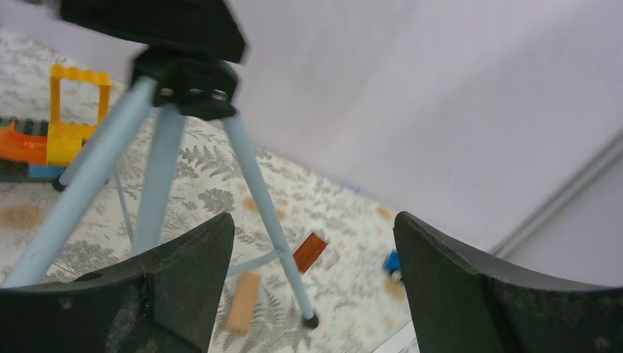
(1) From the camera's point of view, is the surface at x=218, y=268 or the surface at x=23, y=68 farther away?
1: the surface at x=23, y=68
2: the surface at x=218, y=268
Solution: 1
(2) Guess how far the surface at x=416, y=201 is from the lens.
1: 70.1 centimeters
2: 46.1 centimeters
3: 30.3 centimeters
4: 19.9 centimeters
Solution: 1
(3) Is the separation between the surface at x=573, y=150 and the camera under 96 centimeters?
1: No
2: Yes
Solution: 2
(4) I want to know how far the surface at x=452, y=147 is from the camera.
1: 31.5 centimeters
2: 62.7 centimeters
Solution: 2
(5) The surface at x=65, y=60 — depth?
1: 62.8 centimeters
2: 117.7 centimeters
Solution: 1
